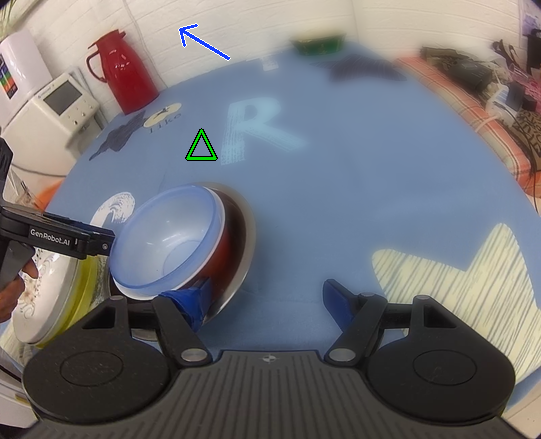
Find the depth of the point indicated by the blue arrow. 57.7 centimeters
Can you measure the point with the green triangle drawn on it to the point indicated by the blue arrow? 55.1 centimeters
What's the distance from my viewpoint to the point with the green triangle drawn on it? 36.3 centimeters
